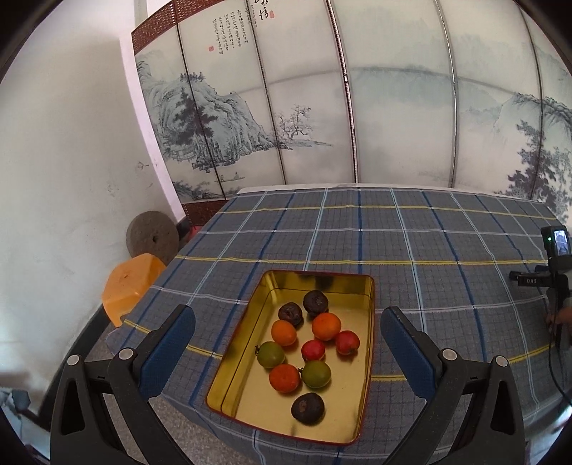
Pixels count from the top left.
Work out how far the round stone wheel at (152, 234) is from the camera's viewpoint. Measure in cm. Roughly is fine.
146 centimetres from the camera.
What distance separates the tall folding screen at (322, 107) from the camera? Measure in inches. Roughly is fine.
35 inches.
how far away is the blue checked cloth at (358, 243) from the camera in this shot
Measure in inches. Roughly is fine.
17 inches.
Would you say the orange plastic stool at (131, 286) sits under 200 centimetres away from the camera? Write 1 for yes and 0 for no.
1
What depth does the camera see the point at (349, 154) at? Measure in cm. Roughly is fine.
It's about 95 centimetres away.
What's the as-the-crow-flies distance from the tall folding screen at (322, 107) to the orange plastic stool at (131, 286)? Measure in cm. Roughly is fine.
About 115 centimetres apart.
